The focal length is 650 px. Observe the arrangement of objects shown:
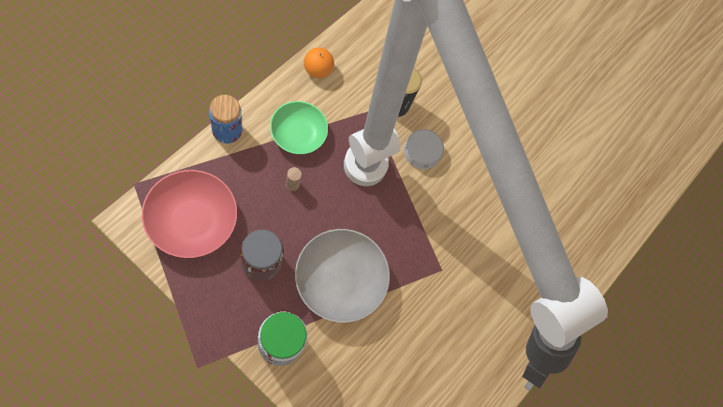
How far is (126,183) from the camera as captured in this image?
2295 millimetres

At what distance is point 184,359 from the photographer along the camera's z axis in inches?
84.27

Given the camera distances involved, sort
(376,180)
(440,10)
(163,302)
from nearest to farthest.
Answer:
(440,10) < (376,180) < (163,302)

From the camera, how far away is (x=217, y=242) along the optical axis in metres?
1.294

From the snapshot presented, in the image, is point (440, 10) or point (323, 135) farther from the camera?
point (323, 135)

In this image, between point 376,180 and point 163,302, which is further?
point 163,302

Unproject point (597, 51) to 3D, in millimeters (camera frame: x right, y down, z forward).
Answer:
(596, -384, 1622)

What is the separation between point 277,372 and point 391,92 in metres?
0.584

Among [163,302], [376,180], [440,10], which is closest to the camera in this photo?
[440,10]

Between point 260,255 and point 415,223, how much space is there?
36.0 centimetres

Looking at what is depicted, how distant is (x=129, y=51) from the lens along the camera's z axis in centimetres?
245.3

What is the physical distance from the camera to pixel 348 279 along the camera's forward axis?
1.334 meters

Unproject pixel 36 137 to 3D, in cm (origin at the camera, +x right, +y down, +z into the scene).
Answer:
(-113.0, -23.0, 229.7)

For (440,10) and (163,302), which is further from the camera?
(163,302)

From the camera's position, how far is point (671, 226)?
2585 millimetres

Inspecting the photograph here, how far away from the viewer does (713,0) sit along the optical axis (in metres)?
1.736

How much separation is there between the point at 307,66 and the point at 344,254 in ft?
1.388

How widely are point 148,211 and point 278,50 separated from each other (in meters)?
1.410

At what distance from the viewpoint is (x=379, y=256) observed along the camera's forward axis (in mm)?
1324

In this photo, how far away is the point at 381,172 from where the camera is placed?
1.387 meters

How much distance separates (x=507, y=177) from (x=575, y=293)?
0.626ft

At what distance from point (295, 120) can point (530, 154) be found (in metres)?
0.547

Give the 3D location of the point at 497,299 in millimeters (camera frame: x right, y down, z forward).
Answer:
(292, 206, 1376)
